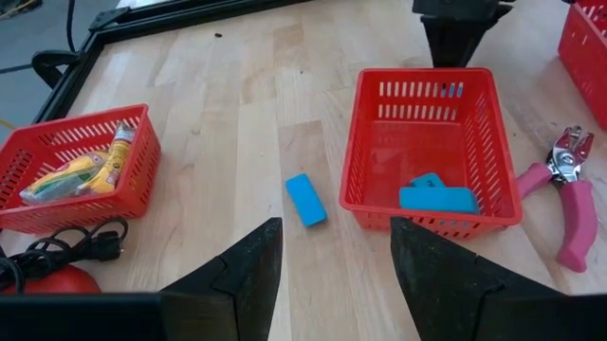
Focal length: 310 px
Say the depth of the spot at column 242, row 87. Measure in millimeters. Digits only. 401
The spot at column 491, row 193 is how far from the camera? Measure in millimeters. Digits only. 224
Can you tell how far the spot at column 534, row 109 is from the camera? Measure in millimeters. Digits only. 305
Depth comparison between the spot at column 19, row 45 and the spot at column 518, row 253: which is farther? spot at column 19, row 45
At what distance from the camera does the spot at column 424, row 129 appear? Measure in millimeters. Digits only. 309
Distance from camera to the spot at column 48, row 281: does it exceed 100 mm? Yes
